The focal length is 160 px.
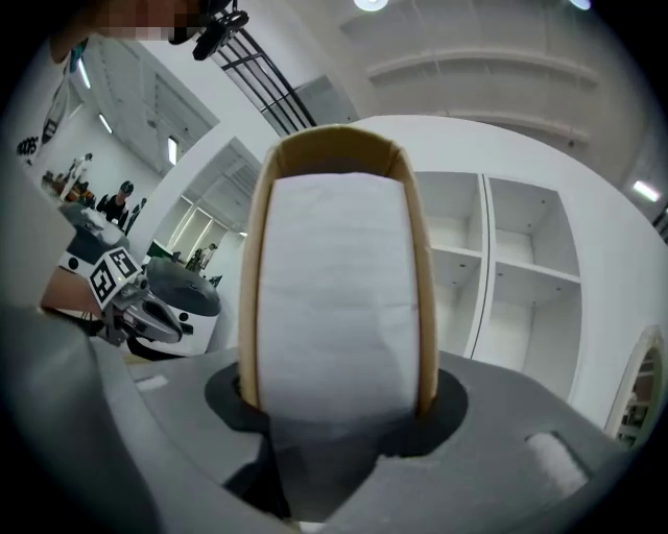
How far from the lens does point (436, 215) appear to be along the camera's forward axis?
23.56 inches

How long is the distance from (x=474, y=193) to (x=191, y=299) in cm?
137.7

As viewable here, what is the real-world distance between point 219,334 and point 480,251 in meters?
1.493

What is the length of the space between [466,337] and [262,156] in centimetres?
207.8

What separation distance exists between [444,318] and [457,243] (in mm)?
295

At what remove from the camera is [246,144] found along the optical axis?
49.55 inches

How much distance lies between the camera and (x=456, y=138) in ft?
2.487

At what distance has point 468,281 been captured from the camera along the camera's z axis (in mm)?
362

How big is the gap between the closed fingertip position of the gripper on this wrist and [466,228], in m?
0.703

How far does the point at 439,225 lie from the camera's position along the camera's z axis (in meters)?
0.586

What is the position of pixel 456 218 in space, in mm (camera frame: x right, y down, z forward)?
(514, -188, 552)

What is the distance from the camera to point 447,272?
402mm

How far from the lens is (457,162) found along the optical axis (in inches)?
26.60

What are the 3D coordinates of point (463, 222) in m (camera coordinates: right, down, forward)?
(0.534, -0.167, 0.532)

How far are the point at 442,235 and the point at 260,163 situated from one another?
183.0cm

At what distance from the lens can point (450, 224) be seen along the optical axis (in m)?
0.564

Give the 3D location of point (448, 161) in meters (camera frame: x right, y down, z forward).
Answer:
(0.671, -0.602, 0.711)

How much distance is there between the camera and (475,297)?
0.861 feet

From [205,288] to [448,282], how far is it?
4.029 feet
